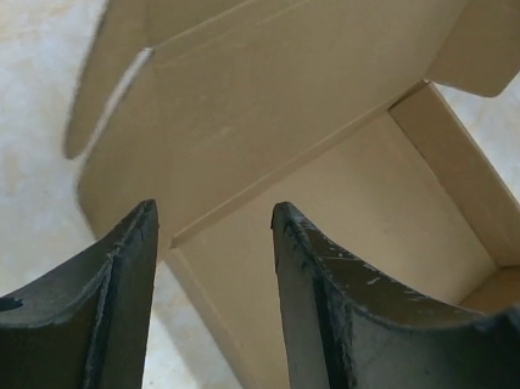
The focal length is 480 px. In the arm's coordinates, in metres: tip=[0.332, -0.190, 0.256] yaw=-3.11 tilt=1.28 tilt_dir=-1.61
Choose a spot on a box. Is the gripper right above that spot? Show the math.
Box: pixel (294, 0)
Going straight down, the gripper lands at: (159, 298)
Error right in the picture ≈ 0.031 m
Error up in the picture ≈ 0.094 m
Picture right, in the arm's axes = (cos(yaw), sin(yaw)) = (cos(-3.11), sin(-3.11)) = (-1.000, -0.032)
Picture up, in the arm's axes = (-sin(yaw), cos(yaw)) = (0.032, -1.000)
Move = error right · picture right + error up · picture up = 0.031 · (-1.000, -0.032) + 0.094 · (0.032, -1.000) = (-0.028, -0.095) m
Target = tip + move = (0.332, -0.190) + (-0.028, -0.095) = (0.304, -0.285) m
Length of the move = √((-0.028)² + (-0.095)²) = 0.099 m
Lined up (within 0.02 m)? 0.099 ≥ 0.02, so no
